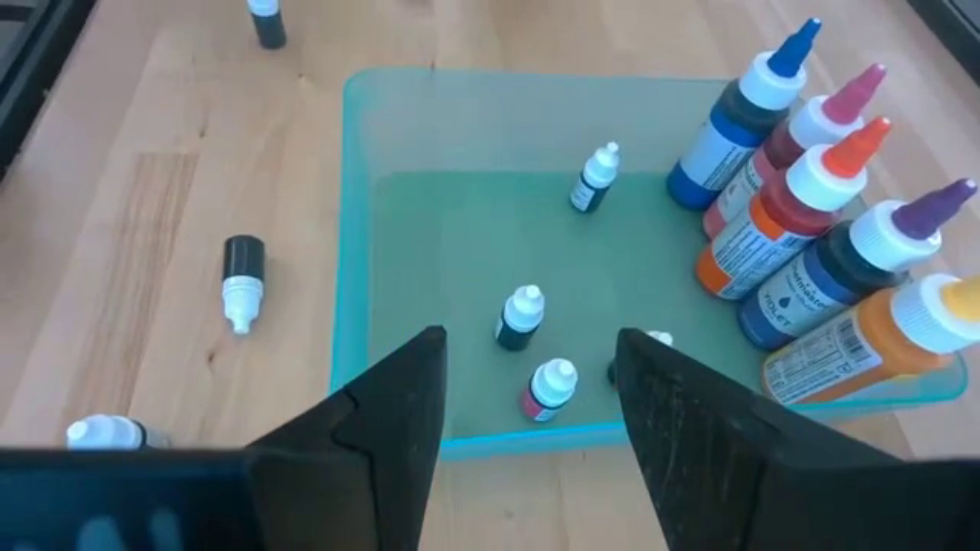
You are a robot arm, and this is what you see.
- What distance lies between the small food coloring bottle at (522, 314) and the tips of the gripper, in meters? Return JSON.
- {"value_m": 0.114}
